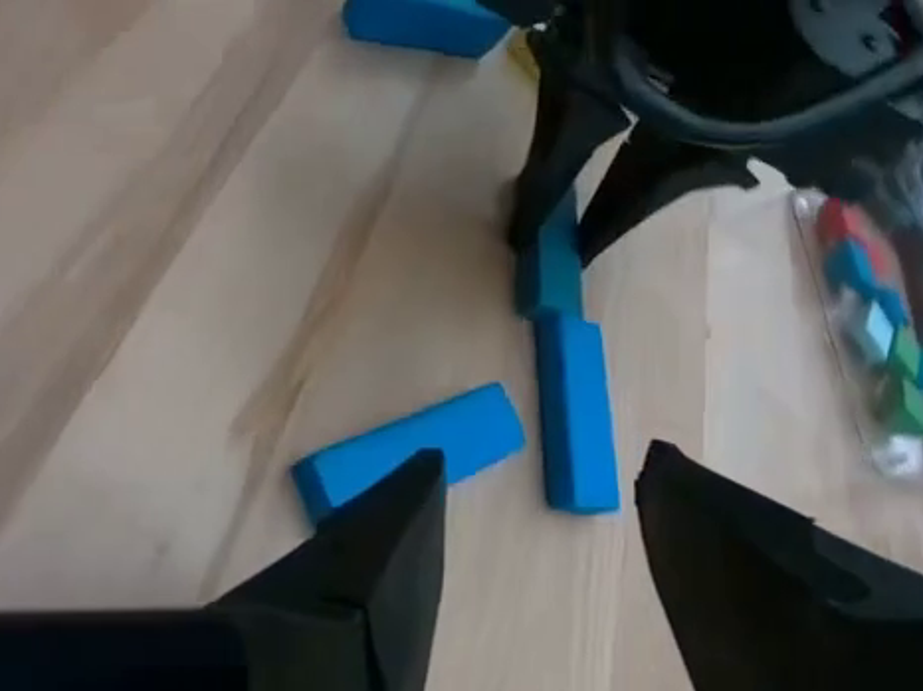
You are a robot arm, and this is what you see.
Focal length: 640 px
Q1. Determine whether the blue block at [468, 426] is within 20 centimeters of the end-effector fingertips. (yes/no)
A1. Yes

